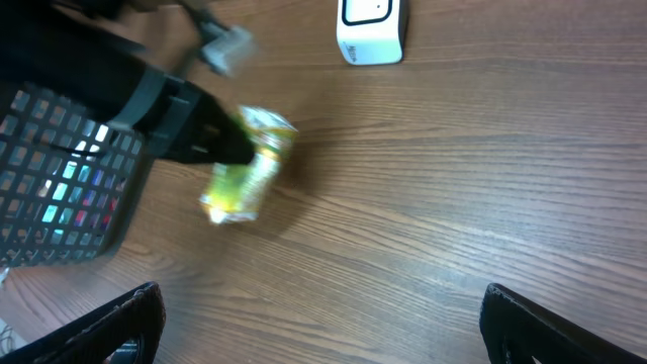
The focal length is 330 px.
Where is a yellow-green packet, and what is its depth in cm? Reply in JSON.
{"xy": [241, 182], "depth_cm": 35.4}
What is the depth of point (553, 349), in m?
0.066
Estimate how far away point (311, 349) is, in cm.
41.4
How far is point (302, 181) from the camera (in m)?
0.490
